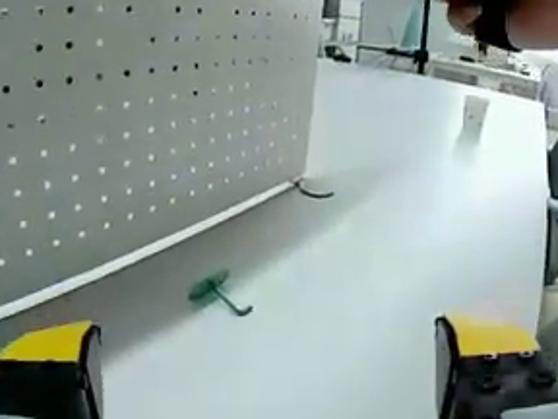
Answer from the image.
[request] Which is closer to where the photo was taken from, point (37, 92) or point (324, 187)? Reply in plain English.
[reply] The nearer one is point (37, 92).
[request] need distance point (279, 352) to point (260, 392)
Reply in plain English.
[reply] Roughly 4.3 cm in a straight line.
[request] I'm trying to figure out if point (64, 311) or point (241, 14) is closer to the camera. Which? Reply in plain English.
[reply] Point (64, 311) is closest.
[request] Determine whether point (279, 352) is positioned at a distance of less than 10 cm from the camera. Return a boolean.
[reply] false
[request] Point (37, 92) is how far from point (324, 187)? Reply in plain English.
[reply] My estimate is 41.5 cm.
[request] What is the distance between the camera and point (260, 392)? Reply in plain English.
[reply] Depth: 26.4 cm.
